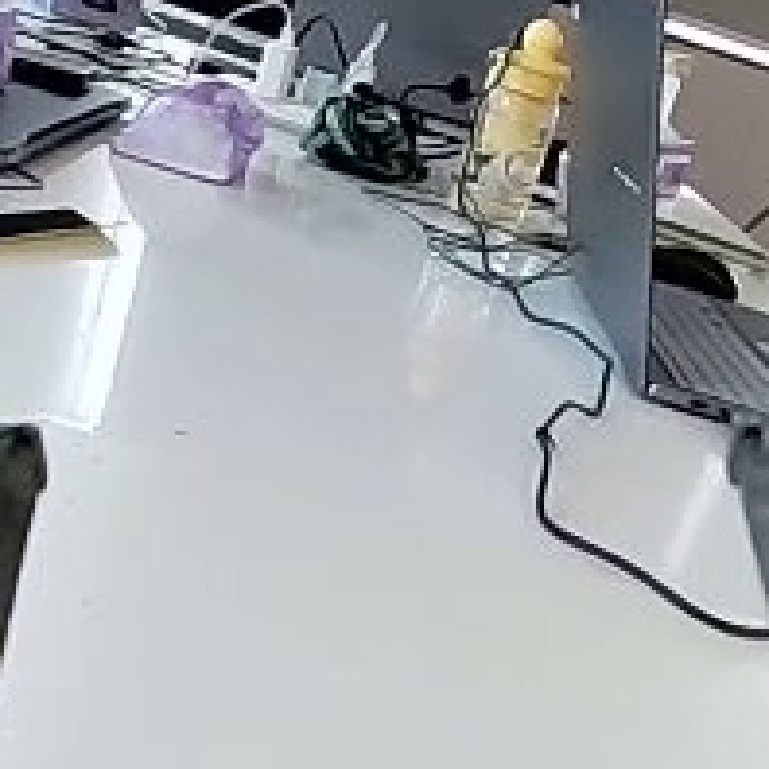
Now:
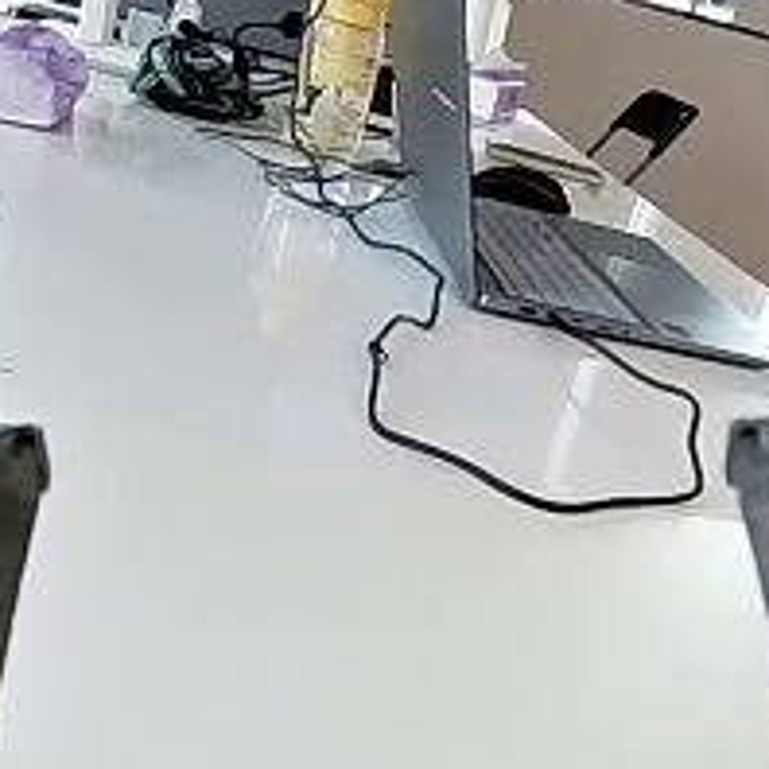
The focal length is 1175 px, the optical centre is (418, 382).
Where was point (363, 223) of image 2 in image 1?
[527, 297]
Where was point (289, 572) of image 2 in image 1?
[448, 676]
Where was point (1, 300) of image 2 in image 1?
[173, 357]
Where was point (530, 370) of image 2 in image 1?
[695, 468]
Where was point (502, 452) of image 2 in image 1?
[668, 558]
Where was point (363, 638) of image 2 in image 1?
[523, 760]
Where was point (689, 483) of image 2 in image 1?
out of view
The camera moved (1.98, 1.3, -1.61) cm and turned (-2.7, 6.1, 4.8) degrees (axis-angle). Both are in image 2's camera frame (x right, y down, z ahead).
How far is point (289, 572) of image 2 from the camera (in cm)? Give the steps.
Same point in image 1: (448, 676)
Lens distortion: small
Without the rotation = (448, 676) rotated by (2.7, -6.1, -4.8) degrees = (345, 620)
Disparity in x = 345 - 289 = 56 px
Pixels from centre = 345 - 418 = -73 px
Depth = (focal length * move right - pixels from centre * move ahead) / disparity = (1175 * 1.98 - (-73) * (-1.61)) / 56 = (2326.5 - 117.53) / 56 = 2208.97 / 56 = 39.4 cm
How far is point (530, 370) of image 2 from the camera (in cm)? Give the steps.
Same point in image 1: (695, 468)
Lens distortion: small
Without the rotation = (695, 468) rotated by (2.7, -6.1, -4.8) degrees = (569, 394)
Disparity in x = 569 - 530 = 39 px
Pixels from centre = 569 - 418 = 151 px
Depth = (focal length * move right - pixels from centre * move ahead) / disparity = (1175 * 1.98 - 151 * (-1.61)) / 39 = (2326.5 - (-243.11)) / 39 = 2569.61 / 39 = 65.9 cm
